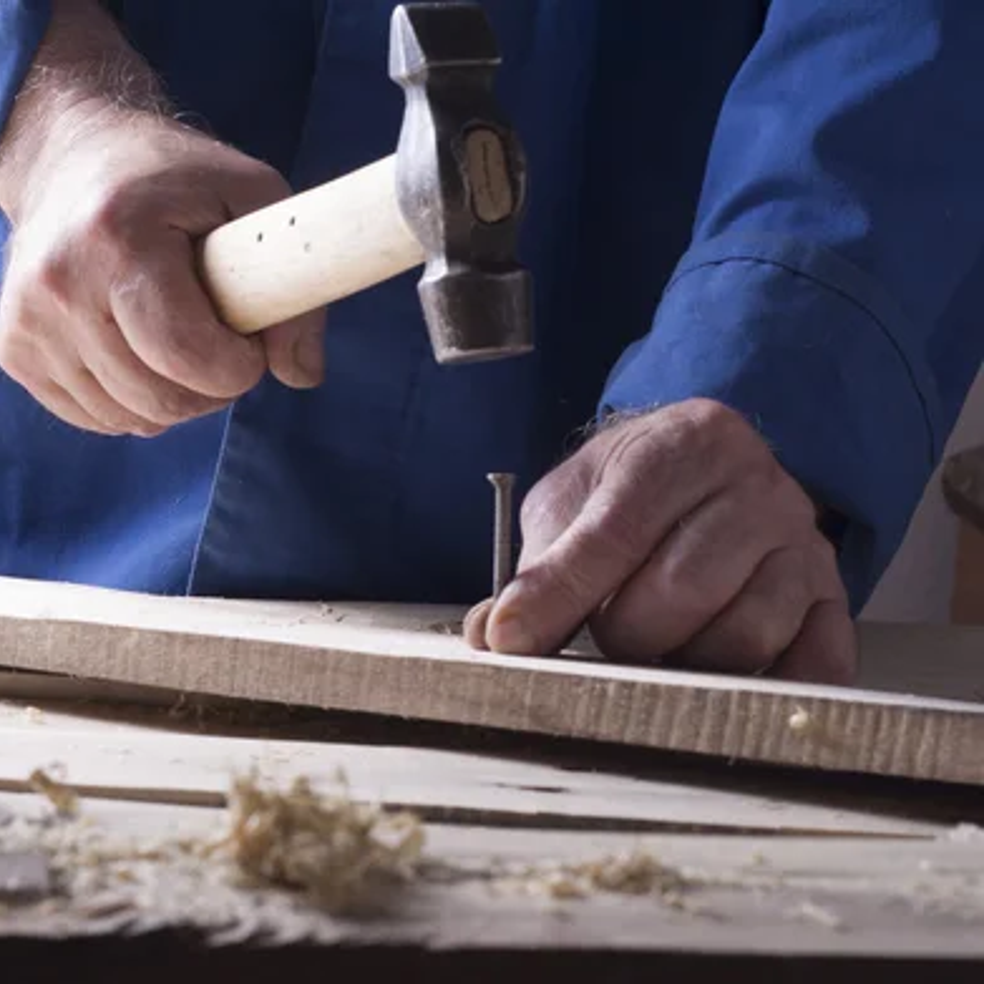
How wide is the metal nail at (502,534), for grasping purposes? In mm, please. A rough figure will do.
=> It's about 7 mm across.
